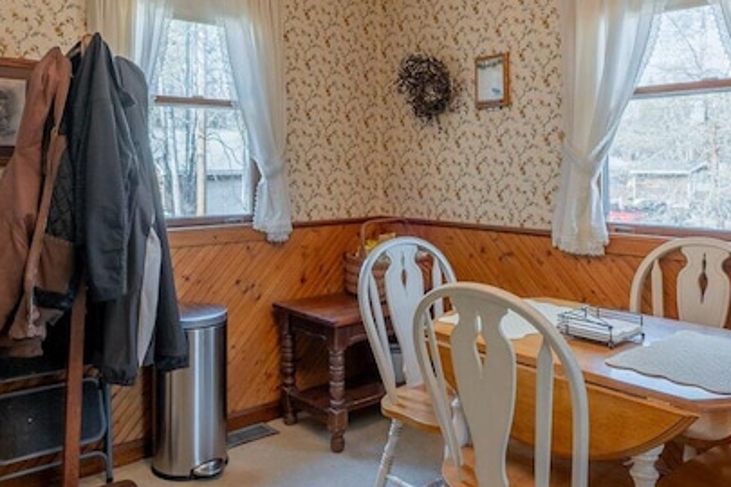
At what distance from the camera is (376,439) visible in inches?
127

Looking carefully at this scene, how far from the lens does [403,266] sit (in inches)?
105

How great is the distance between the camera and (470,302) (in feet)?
5.15

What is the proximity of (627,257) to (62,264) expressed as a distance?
87.0 inches

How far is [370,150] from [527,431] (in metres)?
2.35

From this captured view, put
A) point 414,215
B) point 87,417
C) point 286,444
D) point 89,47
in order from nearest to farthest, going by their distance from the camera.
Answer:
1. point 89,47
2. point 87,417
3. point 286,444
4. point 414,215

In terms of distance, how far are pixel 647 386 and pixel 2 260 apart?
6.54 ft

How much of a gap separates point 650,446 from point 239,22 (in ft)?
8.59

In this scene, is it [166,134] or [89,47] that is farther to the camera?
[166,134]

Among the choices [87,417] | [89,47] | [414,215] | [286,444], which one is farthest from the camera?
[414,215]

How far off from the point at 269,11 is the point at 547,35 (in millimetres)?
1389

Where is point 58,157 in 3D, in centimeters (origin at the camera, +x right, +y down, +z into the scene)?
(-104, -29, 219)

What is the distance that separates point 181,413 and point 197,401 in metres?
0.08

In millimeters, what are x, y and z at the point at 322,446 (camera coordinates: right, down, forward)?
(-207, 976, 3163)

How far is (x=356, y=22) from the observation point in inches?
146

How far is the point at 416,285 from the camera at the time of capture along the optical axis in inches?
105

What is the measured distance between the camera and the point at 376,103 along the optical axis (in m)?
3.87

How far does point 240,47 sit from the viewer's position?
10.4 ft

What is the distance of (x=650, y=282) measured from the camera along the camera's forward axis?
2618 millimetres

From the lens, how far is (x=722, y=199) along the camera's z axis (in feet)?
8.27

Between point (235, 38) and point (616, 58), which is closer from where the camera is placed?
point (616, 58)

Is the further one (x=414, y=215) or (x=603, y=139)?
(x=414, y=215)

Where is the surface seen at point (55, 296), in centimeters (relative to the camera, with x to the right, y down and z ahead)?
(-105, 18, 220)
